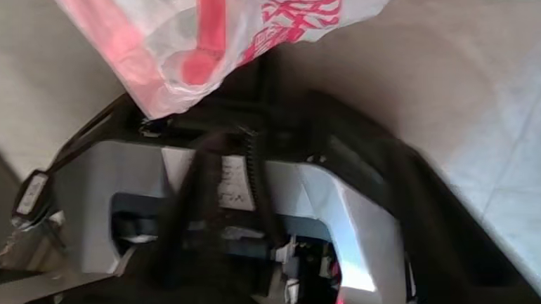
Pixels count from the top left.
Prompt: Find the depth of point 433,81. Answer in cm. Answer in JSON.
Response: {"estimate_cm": 64.2}

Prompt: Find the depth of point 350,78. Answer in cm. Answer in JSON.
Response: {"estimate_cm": 66.4}

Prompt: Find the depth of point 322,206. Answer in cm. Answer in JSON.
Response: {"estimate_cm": 49.8}

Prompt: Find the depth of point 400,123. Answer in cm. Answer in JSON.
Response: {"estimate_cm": 70.8}

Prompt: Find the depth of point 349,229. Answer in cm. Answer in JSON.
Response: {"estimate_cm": 51.5}

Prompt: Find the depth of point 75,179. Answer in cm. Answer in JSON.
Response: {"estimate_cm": 52.8}

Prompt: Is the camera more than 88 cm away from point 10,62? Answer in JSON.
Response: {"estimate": false}

